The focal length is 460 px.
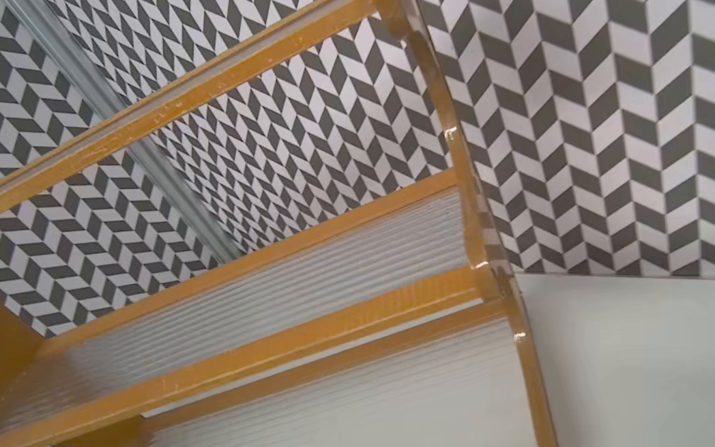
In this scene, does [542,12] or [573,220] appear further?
[573,220]

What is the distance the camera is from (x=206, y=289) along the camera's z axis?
423 millimetres

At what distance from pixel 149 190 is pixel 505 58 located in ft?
2.136

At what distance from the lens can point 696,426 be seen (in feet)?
0.900

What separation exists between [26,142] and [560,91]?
697 mm

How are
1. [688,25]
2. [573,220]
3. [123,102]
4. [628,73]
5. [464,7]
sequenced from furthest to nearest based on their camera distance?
[123,102]
[573,220]
[464,7]
[628,73]
[688,25]

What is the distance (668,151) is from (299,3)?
0.336 metres

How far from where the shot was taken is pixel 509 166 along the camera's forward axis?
429mm

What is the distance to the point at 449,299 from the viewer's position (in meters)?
0.239

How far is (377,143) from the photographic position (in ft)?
1.663

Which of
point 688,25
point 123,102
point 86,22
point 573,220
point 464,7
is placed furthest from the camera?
point 123,102

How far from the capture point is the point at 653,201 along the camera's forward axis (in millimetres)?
370

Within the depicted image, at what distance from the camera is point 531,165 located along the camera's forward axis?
1.362 feet

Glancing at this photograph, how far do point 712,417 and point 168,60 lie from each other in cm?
65.1

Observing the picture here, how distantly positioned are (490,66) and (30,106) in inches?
25.22

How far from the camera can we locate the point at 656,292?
1.200 ft

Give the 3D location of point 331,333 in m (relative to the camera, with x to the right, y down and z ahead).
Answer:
(-0.013, 0.060, 0.262)

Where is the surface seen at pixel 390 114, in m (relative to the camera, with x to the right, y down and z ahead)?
(0.037, -0.099, 0.474)

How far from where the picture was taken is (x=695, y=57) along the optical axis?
0.298 m

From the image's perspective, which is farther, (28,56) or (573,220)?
(28,56)

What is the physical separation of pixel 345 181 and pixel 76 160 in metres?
0.312

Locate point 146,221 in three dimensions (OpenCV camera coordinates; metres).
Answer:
(-0.351, 0.003, 0.819)
